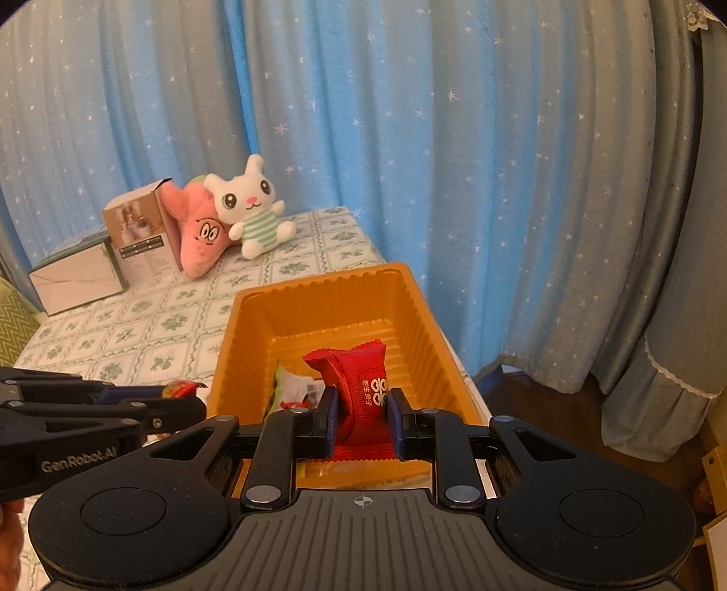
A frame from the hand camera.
camera range to the point at (373, 220): 89.2 centimeters
the point at (350, 279) depth value: 41.7 centimeters
the point at (131, 409) range from camera: 12.0 centimeters
more distant: the point at (426, 257) or the point at (500, 578): The point at (426, 257)
the point at (500, 300) range from camera: 104.7 centimeters
the point at (494, 289) distance from lens: 101.6 centimeters
measured distance the point at (494, 289) to the point at (426, 257): 25.5 centimeters
